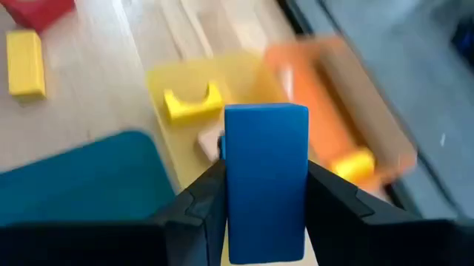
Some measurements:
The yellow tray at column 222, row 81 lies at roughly 30 centimeters from the camera.
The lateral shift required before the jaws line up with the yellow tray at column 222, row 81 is 3 centimeters left.
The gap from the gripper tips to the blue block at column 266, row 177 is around 2 centimeters.
